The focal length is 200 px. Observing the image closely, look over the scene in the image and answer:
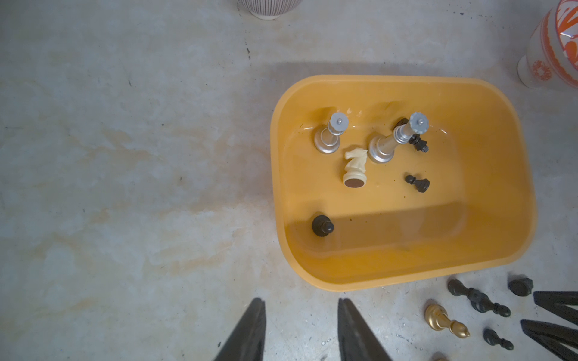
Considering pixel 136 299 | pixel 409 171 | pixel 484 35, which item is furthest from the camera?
pixel 484 35

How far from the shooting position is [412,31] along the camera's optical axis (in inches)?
10.58

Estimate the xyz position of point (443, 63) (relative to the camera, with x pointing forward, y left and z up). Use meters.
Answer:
(0.271, -0.199, 0.158)

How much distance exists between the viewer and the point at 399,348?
216 millimetres

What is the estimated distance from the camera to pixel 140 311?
183mm

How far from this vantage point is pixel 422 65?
0.869ft

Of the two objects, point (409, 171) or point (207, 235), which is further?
point (409, 171)

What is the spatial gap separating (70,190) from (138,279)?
99mm

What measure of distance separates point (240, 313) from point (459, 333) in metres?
0.210

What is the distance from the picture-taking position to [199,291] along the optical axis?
19.3 centimetres

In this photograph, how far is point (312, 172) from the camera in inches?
8.69

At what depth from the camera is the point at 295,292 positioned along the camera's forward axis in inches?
8.14

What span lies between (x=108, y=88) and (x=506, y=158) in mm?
404

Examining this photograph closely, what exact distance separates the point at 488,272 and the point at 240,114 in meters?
0.340

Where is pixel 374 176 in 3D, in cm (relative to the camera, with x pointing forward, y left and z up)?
(23.2, -9.2, 1.4)

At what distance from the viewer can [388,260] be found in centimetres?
19.8

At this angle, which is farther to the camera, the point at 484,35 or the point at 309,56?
the point at 484,35

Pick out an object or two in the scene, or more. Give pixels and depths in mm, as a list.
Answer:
- yellow-orange storage box (406,80): 179 mm
- cream knight (354,165): 215 mm
